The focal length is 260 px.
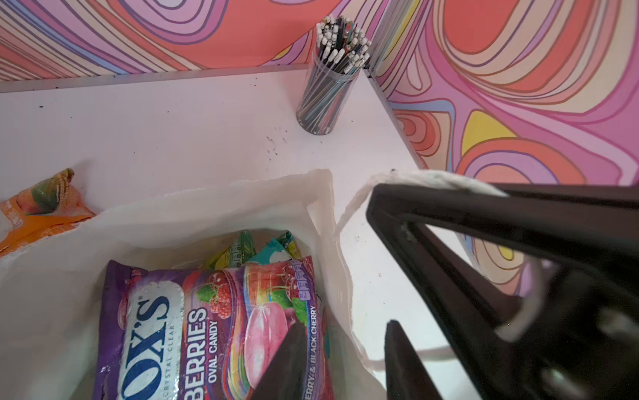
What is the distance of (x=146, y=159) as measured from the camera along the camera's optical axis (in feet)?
1.390

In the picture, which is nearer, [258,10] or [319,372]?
[319,372]

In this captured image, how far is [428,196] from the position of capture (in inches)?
3.09

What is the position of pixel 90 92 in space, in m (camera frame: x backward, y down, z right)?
(-0.442, -0.162, -0.365)

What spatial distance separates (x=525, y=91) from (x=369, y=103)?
312mm

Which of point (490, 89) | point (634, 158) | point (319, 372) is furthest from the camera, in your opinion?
point (490, 89)

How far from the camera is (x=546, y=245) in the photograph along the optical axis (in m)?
0.057

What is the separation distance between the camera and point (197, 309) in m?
0.196

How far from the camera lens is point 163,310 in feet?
0.630

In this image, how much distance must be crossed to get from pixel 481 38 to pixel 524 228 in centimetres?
53.3

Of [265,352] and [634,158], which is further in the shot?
[634,158]

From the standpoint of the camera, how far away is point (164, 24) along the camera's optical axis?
1.462 feet

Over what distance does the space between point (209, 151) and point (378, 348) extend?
0.413m

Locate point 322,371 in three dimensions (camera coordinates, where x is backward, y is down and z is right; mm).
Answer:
(-204, 124, 4)

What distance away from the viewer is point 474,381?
0.075m

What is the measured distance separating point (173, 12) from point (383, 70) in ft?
1.598

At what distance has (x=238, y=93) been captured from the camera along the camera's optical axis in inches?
20.38

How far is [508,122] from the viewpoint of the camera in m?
0.434

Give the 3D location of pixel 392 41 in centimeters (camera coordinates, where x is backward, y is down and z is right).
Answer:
(-62.7, -37.5, 18.7)

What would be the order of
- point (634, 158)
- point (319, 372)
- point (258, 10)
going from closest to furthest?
point (319, 372), point (634, 158), point (258, 10)

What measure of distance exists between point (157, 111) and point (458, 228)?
1.704ft

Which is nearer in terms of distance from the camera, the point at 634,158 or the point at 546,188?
the point at 546,188

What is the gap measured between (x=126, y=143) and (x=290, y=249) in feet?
1.114
